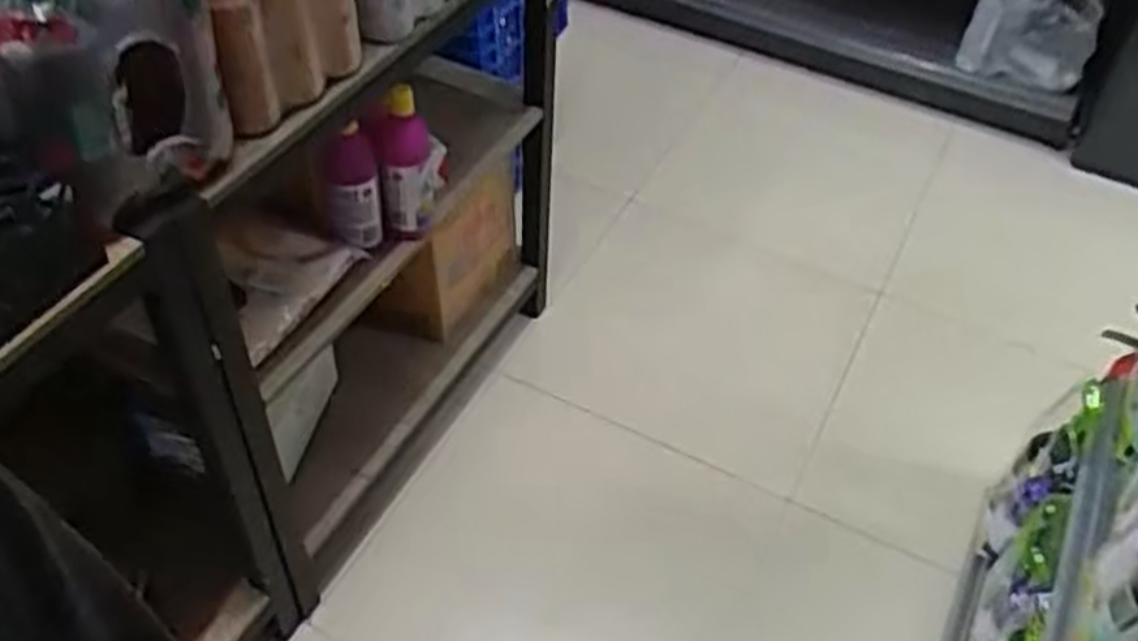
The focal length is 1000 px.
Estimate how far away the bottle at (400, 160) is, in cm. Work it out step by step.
Opposite edges: (395, 84), (416, 238)
Actual size ≈ 19.9 cm
Size in the image = √((416 − 395)² + (238 − 84)²) = 155 px
Depth = focal length × actual size / size in the image = 1000 × 19.9 / 155 = 128.4 cm
